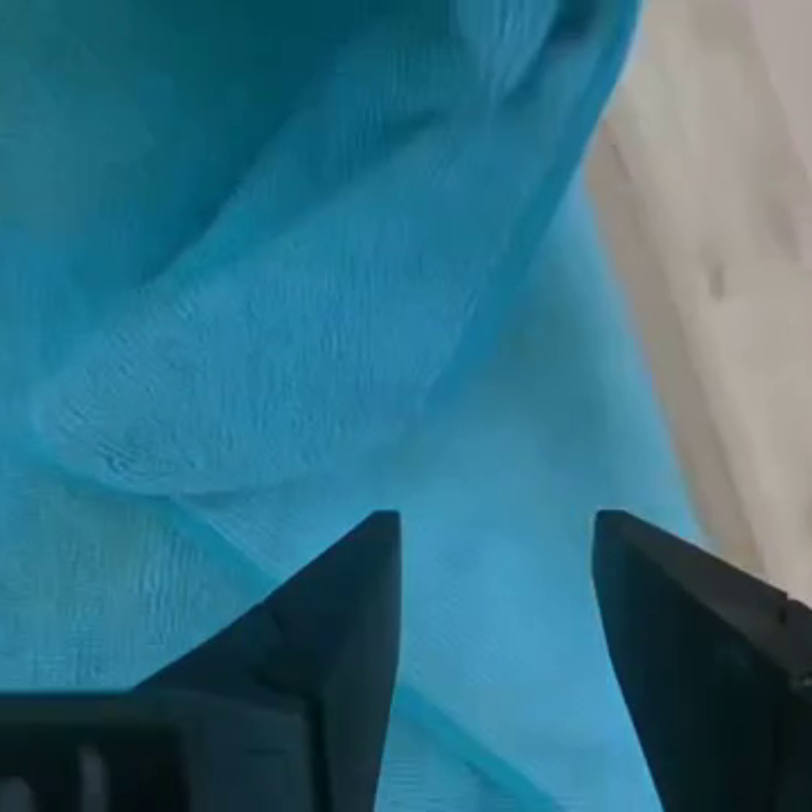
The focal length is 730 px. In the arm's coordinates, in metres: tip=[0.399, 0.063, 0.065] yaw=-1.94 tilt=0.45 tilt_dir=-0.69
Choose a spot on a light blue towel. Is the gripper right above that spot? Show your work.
Light blue towel: pixel (242, 323)
Spot straight below the gripper: (423, 504)
Offset right in the image ≈ -0.045 m
Offset up in the image ≈ 0.044 m
Image right, in the arm's axes = (cos(yaw), sin(yaw)) = (cos(-1.94), sin(-1.94)) = (-0.361, -0.933)
Image up, in the arm's axes = (-sin(yaw), cos(yaw)) = (0.933, -0.361)
Move = offset right × image right + offset up × image up = -0.045 × (-0.361, -0.933) + 0.044 × (0.933, -0.361) = (0.057, 0.026) m
Target = tip + move = (0.399, 0.063) + (0.057, 0.026) = (0.456, 0.089) m
Length of the move = √(0.057² + 0.026²) = 0.063 m
Lined up (within 0.02 m)? 0.063 ≥ 0.02, so no
